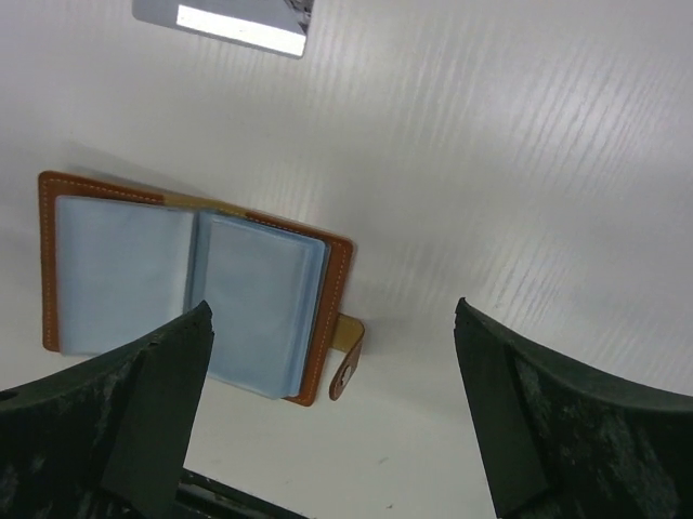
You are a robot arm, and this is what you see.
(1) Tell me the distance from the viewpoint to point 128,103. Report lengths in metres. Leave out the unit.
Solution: 0.214
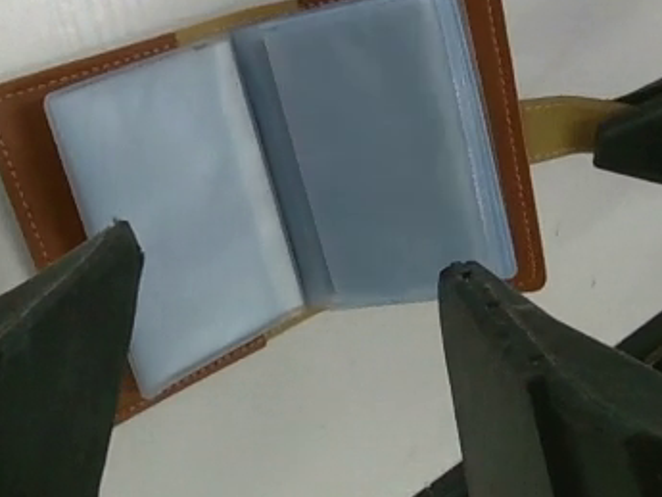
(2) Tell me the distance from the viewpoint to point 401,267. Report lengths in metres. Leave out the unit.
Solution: 0.222
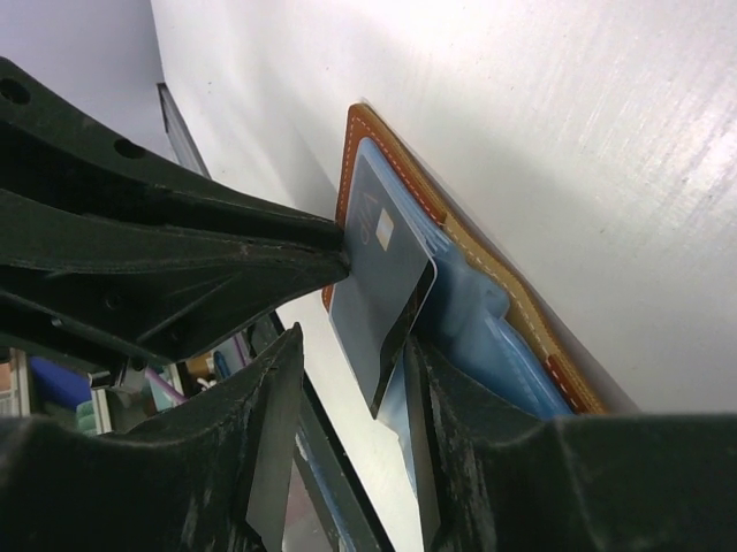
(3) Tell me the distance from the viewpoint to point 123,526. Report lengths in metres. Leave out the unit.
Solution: 0.046
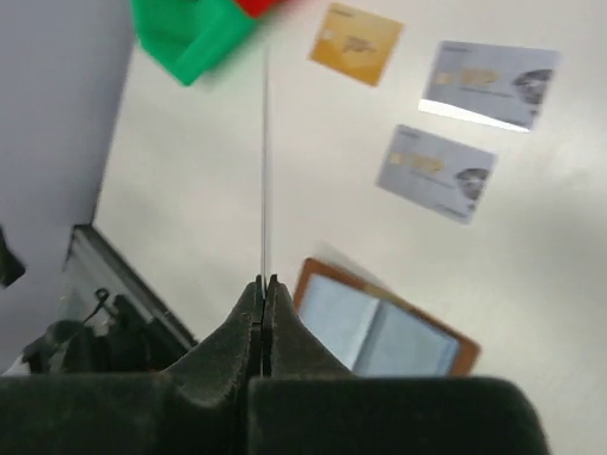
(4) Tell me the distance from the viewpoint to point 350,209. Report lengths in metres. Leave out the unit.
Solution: 0.409
